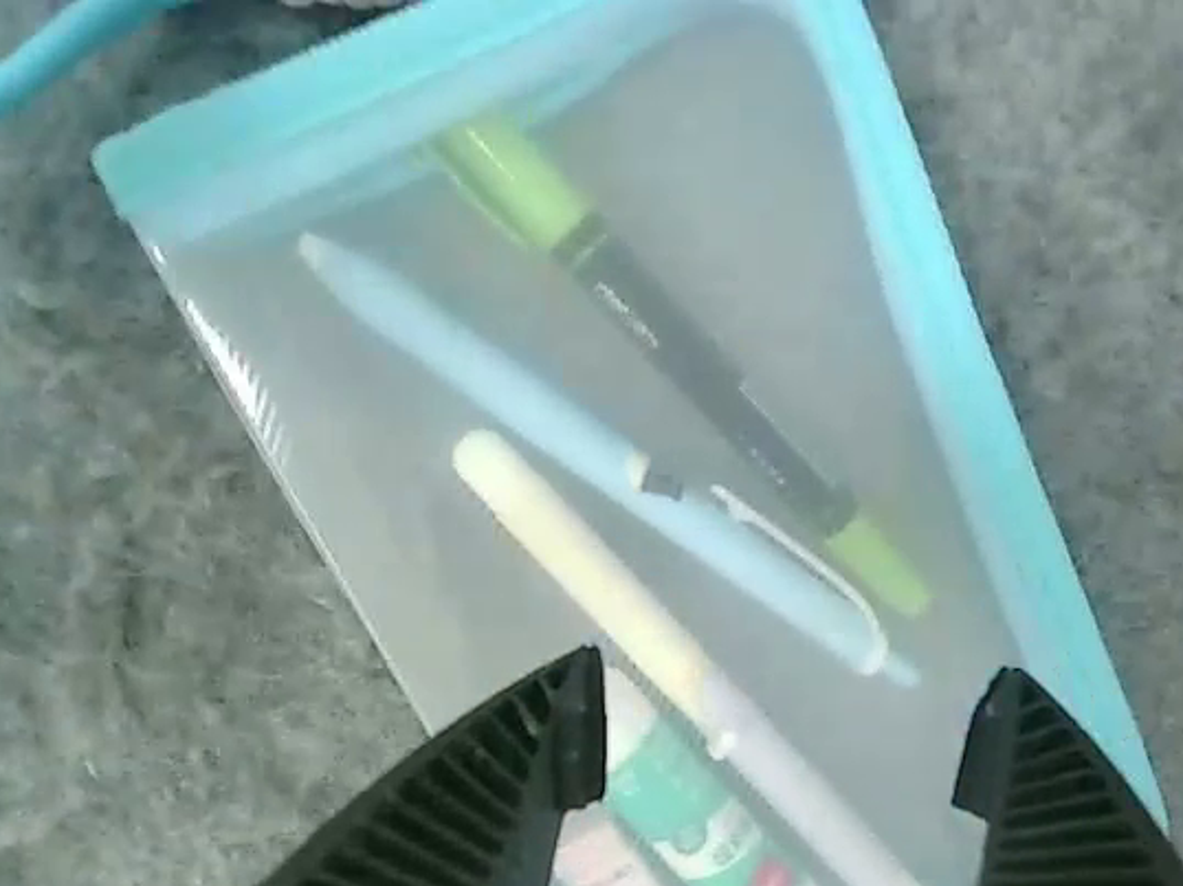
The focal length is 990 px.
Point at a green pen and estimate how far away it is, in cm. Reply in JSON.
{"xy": [495, 163], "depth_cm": 18.4}
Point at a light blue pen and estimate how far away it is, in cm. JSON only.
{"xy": [720, 528], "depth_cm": 20.0}
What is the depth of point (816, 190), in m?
0.191
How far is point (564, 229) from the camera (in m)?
0.187
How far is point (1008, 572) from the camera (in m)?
0.207
